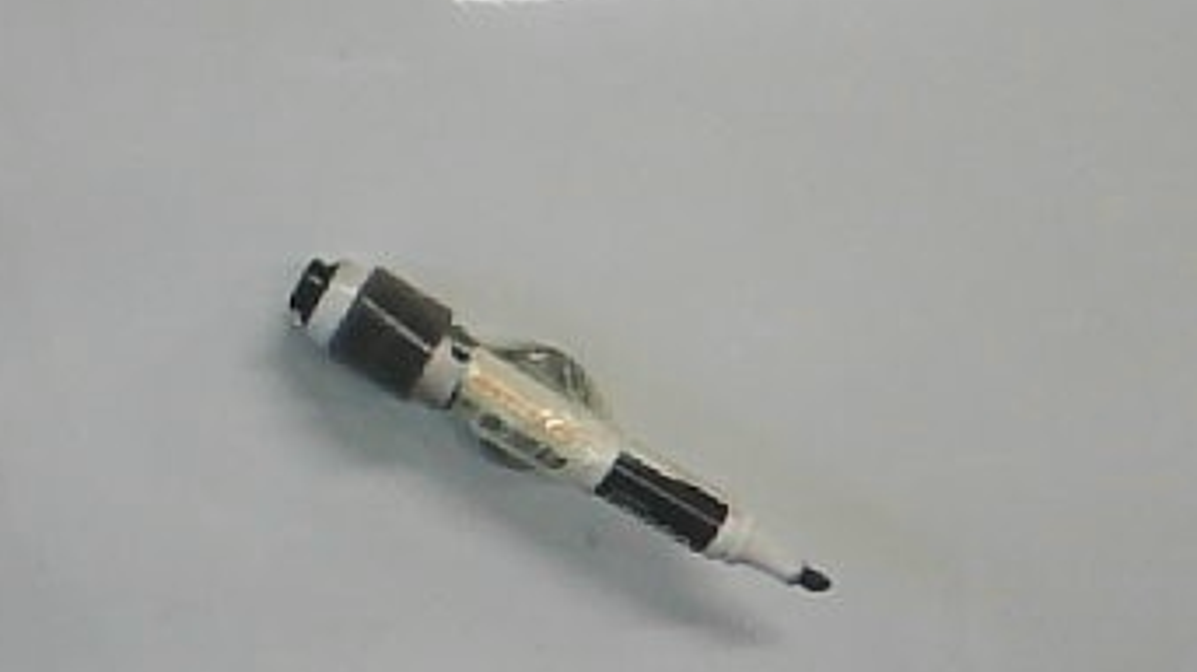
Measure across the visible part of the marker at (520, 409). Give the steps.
Real span ≈ 13.7 cm
Opposite edges: (303, 279), (822, 591)
Span in the image = √((822 − 303)² + (591 − 279)²) = 606 px
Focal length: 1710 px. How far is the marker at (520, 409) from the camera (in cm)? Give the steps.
Depth = focal length × real span / span in the image = 1710 × 13.7 / 606 = 38.7 cm
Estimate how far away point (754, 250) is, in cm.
39.6
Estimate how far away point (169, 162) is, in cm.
38.8
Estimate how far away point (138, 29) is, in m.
0.380
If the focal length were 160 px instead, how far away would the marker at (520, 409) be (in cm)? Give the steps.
Depth = focal length × real span / span in the image = 160 × 13.7 / 606 = 3.6 cm
